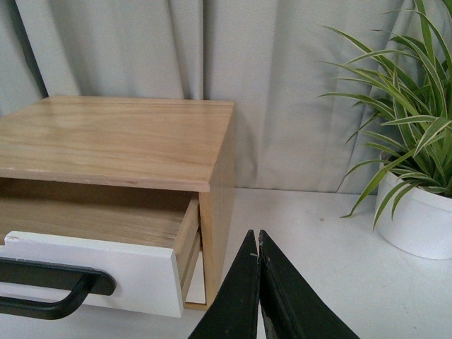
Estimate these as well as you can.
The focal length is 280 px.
Prompt: I need the approach-axis distance from the fingertips to the drawer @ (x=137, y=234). (in centimeters)
Response: 16.3

Prompt: Sideways move to line up with the drawer, please. (in centimeters) Use signs: + is right.
Response: -10.9

